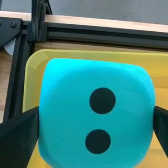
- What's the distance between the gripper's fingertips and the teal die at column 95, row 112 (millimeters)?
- Around 13 millimeters, I'd say.
